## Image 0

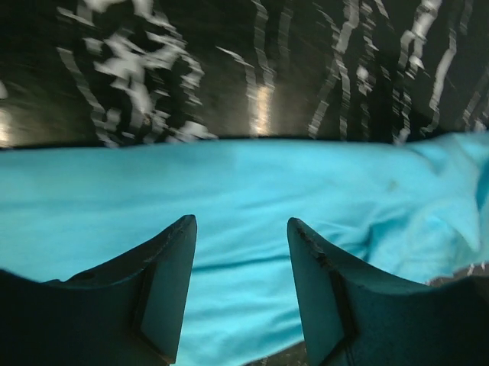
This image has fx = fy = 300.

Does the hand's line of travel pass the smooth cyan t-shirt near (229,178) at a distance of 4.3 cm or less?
yep
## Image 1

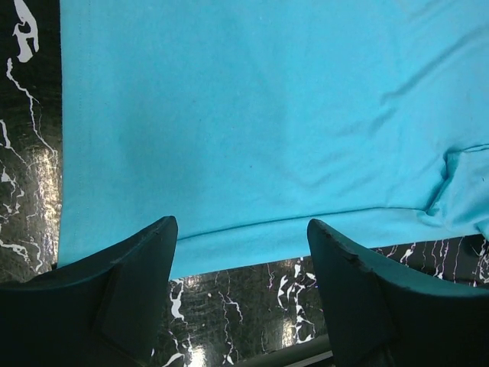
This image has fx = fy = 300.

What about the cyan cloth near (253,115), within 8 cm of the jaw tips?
nope
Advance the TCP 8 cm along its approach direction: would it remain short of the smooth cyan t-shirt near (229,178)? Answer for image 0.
nope
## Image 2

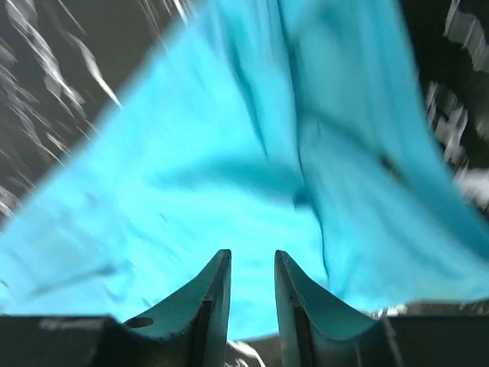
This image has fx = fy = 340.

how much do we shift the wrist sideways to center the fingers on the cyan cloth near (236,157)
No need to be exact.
Estimate: 1 cm to the left.
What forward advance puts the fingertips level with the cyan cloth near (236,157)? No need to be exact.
7 cm.
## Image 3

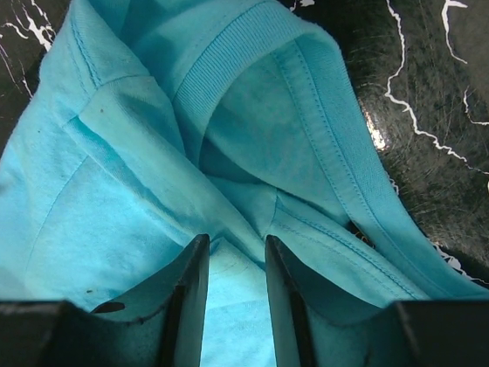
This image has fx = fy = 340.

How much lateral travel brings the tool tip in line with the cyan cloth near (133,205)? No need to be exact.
5 cm to the left or so.
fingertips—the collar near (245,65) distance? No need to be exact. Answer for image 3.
It's 7 cm.
